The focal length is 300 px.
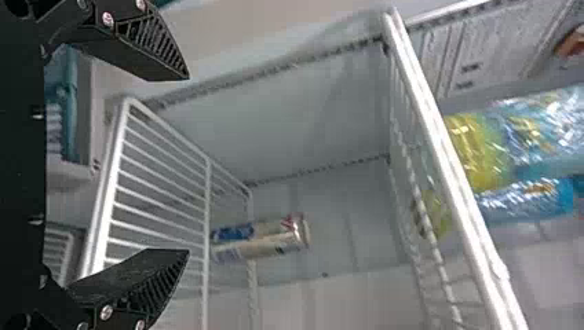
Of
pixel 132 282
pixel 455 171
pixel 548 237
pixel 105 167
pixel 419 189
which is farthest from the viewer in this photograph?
pixel 548 237

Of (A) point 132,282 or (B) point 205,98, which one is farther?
(B) point 205,98

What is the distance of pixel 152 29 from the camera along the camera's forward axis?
0.13 metres

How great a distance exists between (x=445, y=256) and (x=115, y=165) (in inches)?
18.78

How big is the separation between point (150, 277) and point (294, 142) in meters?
0.35

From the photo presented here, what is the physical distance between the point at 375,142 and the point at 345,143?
5.1 cm

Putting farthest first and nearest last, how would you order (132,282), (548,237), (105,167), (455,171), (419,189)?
(548,237), (419,189), (105,167), (455,171), (132,282)

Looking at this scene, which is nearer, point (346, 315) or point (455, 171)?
point (455, 171)

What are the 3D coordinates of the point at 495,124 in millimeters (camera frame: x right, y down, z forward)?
(141, -28, 211)

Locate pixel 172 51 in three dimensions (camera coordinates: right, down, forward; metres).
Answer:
(-0.062, -0.056, 0.148)

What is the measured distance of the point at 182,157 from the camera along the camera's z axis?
0.44 meters

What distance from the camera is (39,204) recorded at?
0.256 ft

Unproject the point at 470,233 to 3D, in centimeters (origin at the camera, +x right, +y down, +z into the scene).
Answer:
(9.8, 3.9, 16.8)

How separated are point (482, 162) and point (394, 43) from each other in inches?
4.42

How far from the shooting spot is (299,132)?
445 mm

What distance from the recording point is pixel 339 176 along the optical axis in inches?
22.98

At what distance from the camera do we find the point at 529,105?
0.21 meters

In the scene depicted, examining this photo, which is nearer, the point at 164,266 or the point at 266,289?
the point at 164,266

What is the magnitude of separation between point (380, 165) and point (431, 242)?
0.833 ft

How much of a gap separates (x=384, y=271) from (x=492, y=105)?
339mm

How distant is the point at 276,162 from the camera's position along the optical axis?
52.7cm

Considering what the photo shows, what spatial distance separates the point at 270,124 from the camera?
0.42 m

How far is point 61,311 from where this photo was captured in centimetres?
8.1
